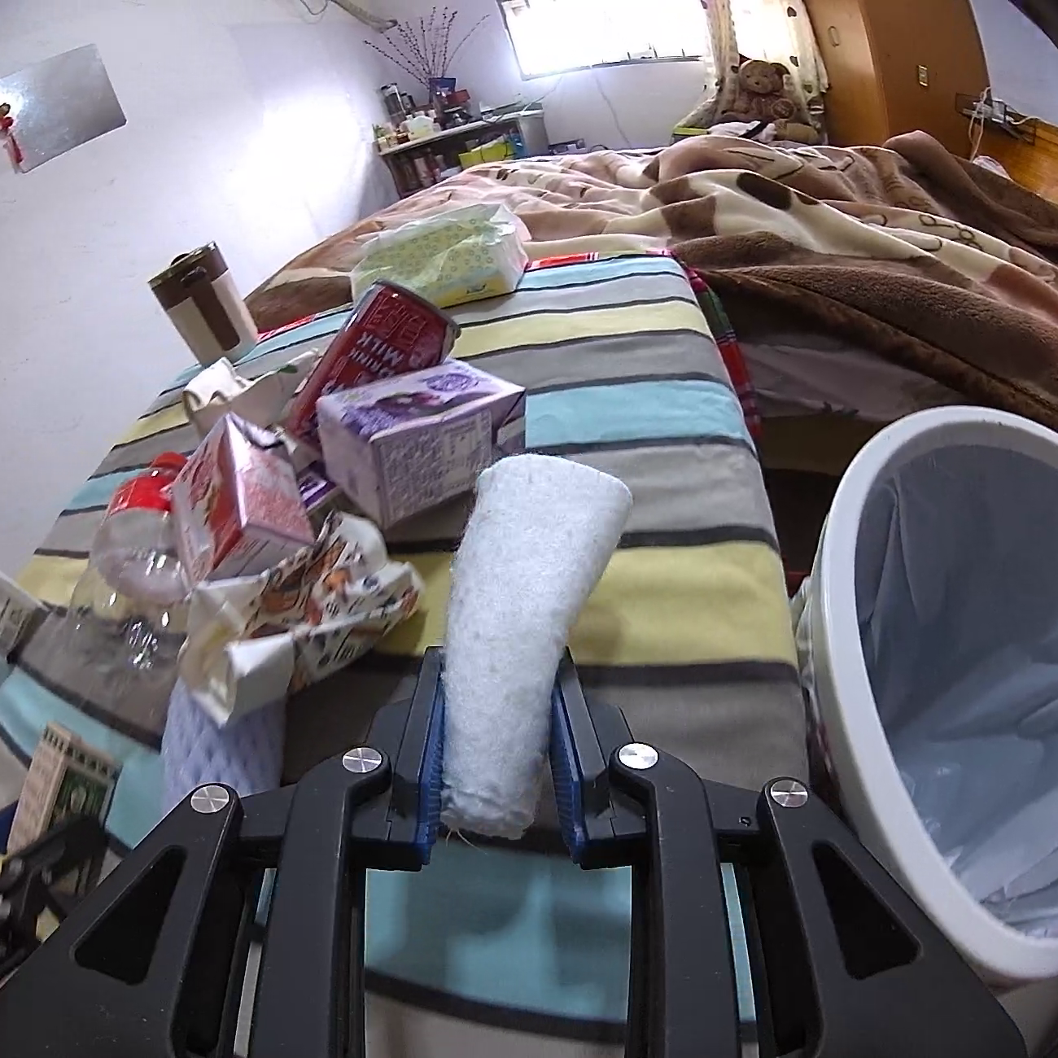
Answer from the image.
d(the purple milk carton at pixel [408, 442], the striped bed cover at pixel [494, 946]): 154 mm
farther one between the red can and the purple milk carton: the red can
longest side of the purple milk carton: 81 mm
